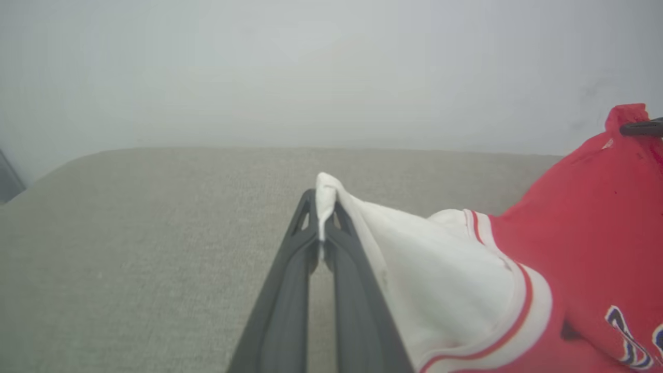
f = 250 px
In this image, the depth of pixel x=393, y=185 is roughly 34.7 cm.
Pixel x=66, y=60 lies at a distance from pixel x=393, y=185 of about 68.1 cm.
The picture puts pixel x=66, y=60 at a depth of 47.7 cm.
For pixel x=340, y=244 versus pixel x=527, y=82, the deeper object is pixel x=527, y=82.
